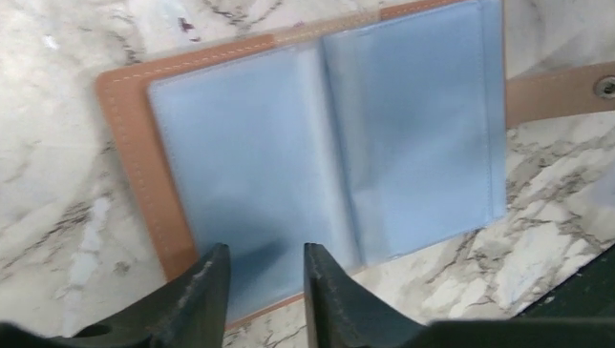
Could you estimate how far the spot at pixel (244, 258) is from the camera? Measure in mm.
152
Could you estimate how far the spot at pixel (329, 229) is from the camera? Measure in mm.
165
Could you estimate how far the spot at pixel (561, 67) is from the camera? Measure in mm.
206
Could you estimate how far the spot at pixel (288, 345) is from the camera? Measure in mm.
179
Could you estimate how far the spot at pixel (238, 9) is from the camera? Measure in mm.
138
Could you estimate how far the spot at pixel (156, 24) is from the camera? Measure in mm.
128
